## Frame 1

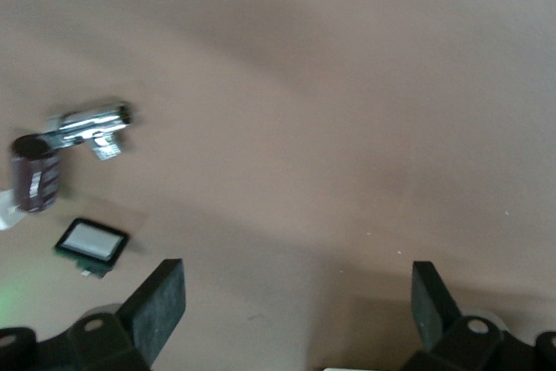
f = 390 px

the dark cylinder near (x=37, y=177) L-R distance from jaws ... Left by 20.7 cm.
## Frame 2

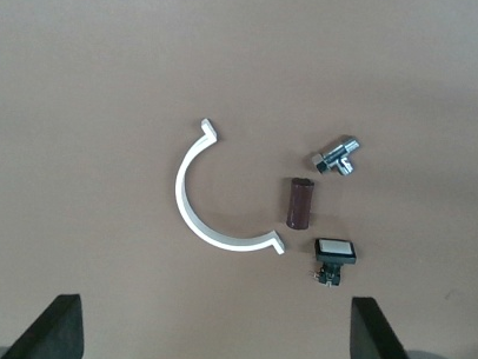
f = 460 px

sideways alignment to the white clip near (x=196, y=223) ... Left by 5.5 cm.
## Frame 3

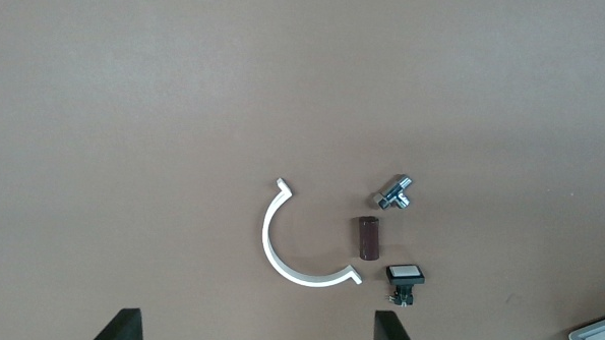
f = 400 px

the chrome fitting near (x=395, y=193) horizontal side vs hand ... Right.
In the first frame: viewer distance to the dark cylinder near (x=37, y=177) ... 29.2 cm.
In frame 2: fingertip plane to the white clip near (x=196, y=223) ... 43.0 cm.
